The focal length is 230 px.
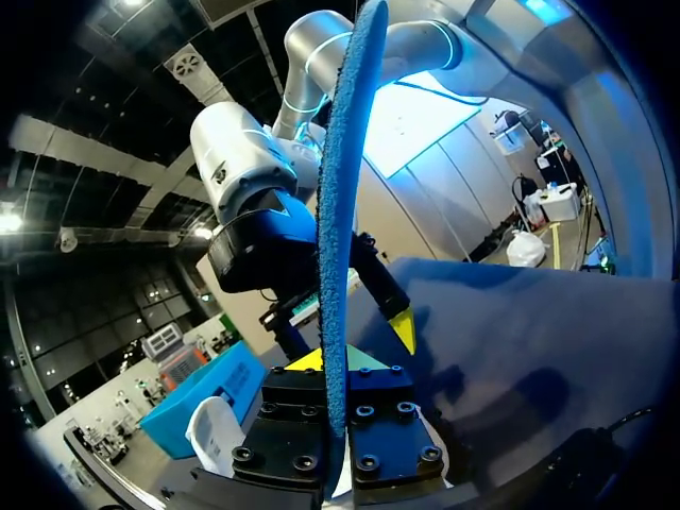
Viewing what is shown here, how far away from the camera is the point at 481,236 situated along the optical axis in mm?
2096

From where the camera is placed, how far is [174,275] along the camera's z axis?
247.75 inches

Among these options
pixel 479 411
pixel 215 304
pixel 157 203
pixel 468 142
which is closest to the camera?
pixel 479 411

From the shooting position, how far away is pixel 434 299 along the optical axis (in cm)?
42.3

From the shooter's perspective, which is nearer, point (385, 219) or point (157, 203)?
point (385, 219)

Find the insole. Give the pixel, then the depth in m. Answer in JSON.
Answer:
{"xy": [343, 211], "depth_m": 0.051}

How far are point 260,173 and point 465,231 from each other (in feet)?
7.80

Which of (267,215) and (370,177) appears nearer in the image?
(267,215)

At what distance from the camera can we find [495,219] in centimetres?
207.1

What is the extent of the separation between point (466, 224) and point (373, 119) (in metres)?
1.42

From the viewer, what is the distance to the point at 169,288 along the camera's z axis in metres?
6.18

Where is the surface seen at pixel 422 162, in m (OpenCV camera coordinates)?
(0.846, -0.991, 2.000)

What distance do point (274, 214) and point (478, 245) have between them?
8.172 feet

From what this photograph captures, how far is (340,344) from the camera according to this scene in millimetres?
61

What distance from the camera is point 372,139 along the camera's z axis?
172.4 centimetres

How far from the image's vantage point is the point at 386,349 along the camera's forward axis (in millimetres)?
376

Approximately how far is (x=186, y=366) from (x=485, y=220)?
411.9 cm

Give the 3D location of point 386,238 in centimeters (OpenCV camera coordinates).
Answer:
(45.1, -20.5, 207.9)
